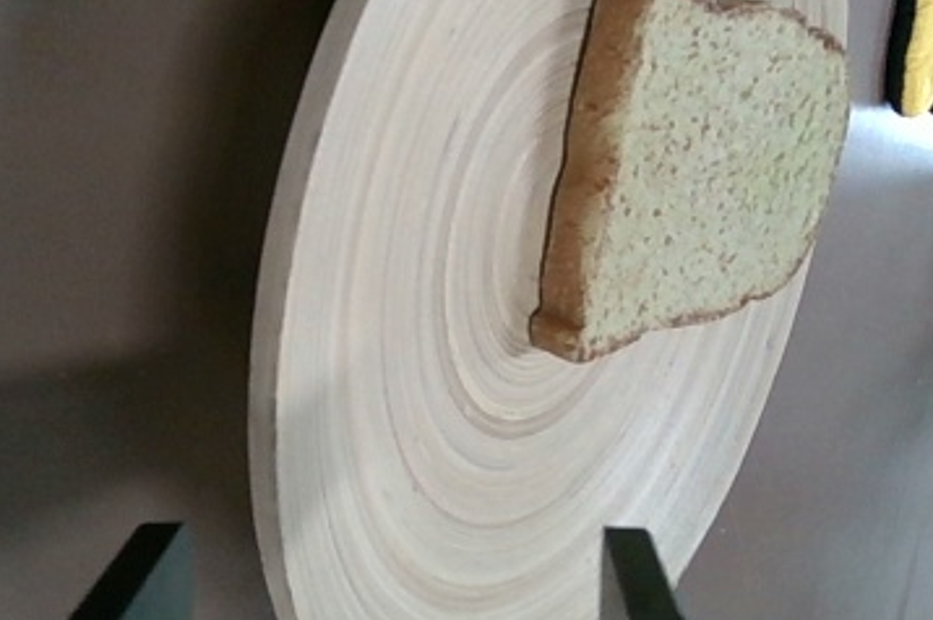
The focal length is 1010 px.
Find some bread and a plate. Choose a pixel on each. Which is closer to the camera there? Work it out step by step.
Bread: at (704, 131), depth ≈ 31.9 cm
Plate: at (444, 465), depth ≈ 27.6 cm
Compare the depths: 27.6 < 31.9
Answer: plate
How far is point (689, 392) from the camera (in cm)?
38.8
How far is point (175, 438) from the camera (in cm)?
21.8
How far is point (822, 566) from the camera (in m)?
0.811
